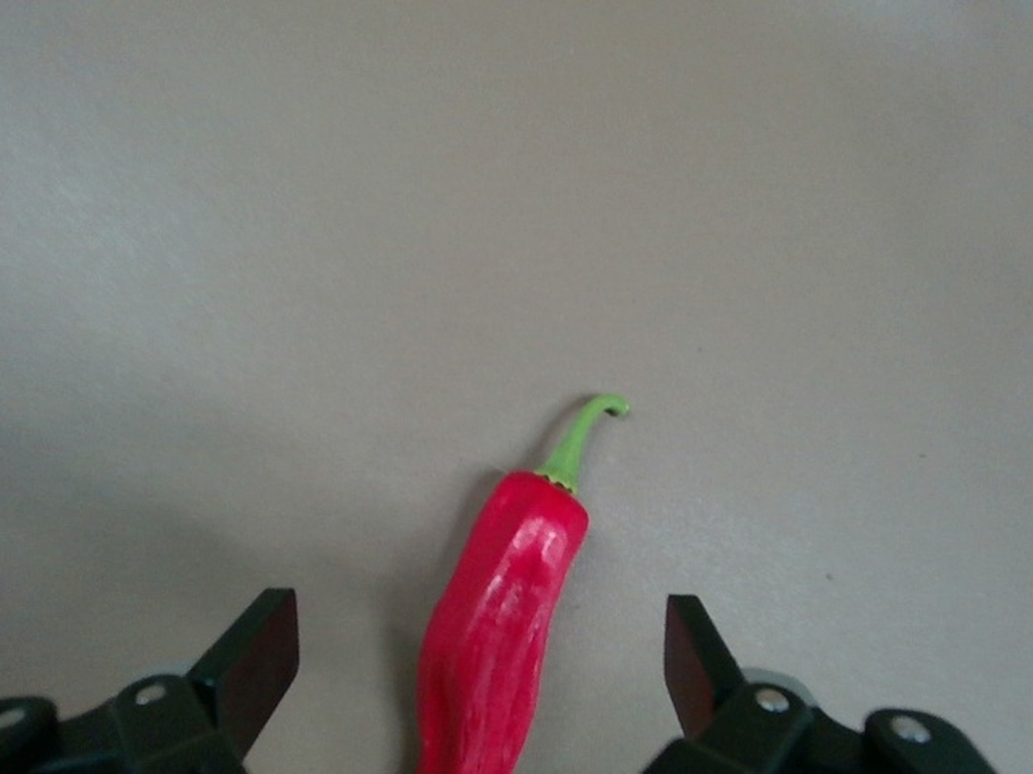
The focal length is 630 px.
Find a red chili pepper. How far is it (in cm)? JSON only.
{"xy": [481, 653], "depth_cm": 19.1}
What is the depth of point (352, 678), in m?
0.218
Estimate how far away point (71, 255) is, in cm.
22.2
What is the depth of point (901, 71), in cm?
30.5
